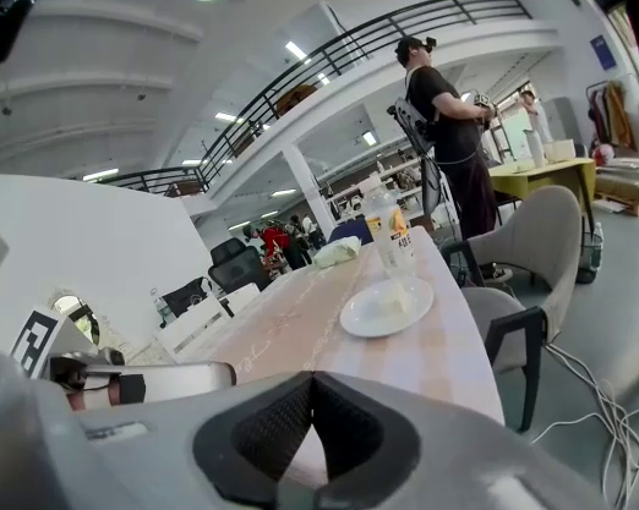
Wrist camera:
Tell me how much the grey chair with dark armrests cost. Can't tell from the photo
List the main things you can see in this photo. Tables, chairs, a plate, a bottle, people, a railing, cables
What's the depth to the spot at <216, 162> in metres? 3.700
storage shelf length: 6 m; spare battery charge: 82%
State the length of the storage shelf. 6 m
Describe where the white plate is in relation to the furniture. The white plate is on the table with the checked tablecloth.
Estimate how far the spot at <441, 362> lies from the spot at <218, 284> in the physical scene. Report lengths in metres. 1.723
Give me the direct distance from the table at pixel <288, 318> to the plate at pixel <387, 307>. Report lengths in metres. 0.231
